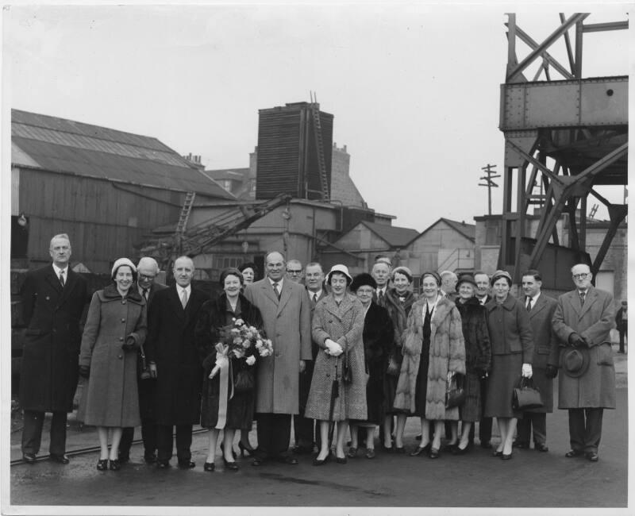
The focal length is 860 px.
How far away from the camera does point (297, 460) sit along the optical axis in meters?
9.10

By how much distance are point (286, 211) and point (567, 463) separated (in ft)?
121

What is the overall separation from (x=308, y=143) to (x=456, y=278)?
39506 mm

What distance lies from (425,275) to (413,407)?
4.88ft

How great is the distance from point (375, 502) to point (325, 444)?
1.80 m

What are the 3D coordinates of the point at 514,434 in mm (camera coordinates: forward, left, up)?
(10867, -2505, -2243)

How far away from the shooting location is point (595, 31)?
62.6 feet

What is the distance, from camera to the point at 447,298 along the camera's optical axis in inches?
388

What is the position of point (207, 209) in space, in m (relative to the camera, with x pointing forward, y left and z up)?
(49.31, 6.33, 2.77)

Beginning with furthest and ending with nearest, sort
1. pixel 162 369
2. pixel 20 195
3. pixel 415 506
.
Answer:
pixel 20 195 > pixel 162 369 > pixel 415 506

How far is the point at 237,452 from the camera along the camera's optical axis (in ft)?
32.3

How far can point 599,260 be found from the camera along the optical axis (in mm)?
22906

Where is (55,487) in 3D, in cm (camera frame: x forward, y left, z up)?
(758, 232, -203)

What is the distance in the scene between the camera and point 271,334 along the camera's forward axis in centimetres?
908

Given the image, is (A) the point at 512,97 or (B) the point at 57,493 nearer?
(B) the point at 57,493

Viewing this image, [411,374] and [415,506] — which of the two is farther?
[411,374]

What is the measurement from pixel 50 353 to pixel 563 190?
43.0 feet

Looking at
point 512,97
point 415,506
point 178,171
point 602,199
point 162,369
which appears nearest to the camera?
point 415,506

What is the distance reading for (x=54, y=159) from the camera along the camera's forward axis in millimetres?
44875

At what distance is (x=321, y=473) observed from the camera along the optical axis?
8.47 m

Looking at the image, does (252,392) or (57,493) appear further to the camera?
(252,392)

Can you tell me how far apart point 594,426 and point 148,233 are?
39.8 m

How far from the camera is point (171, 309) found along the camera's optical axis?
8.73 m
